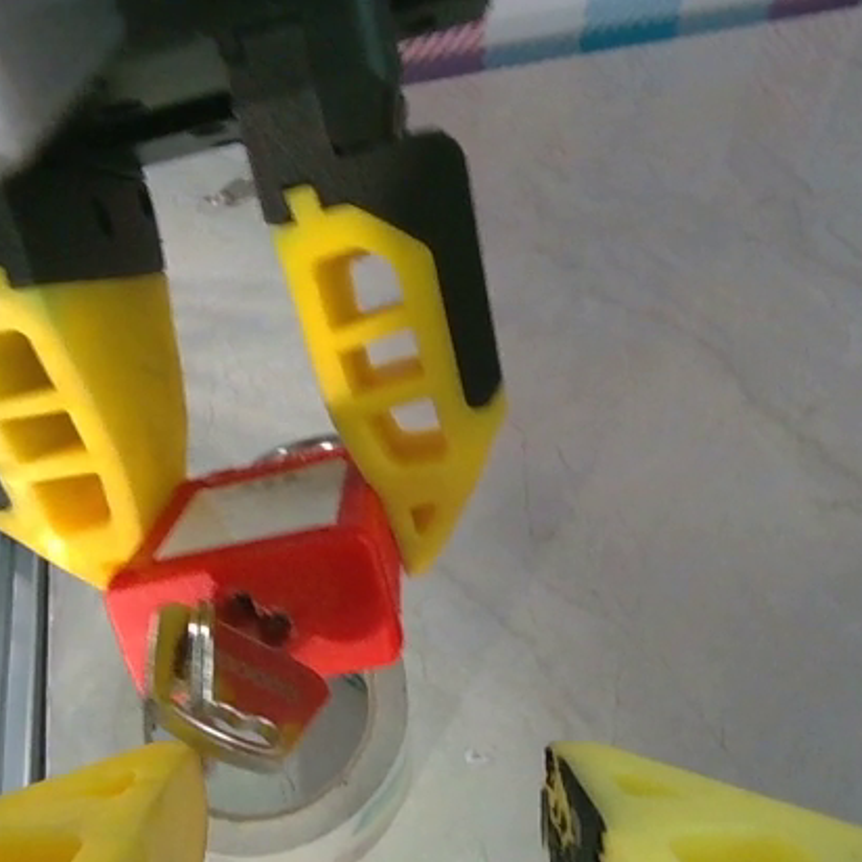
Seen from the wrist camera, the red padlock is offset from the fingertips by 0.5 inches to the left.
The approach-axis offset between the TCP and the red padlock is 1.1 inches.
